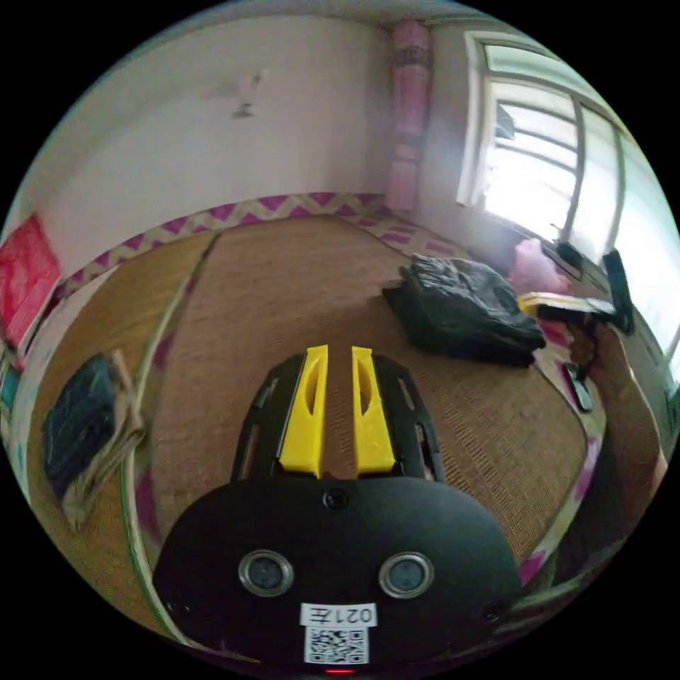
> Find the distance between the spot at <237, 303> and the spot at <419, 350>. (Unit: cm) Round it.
54 cm
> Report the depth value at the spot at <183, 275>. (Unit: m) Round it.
0.69 m
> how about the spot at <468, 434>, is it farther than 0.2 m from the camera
yes
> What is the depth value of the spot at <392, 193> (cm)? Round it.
141 cm
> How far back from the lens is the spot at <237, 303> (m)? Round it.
0.56 m
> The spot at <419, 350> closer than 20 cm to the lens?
no
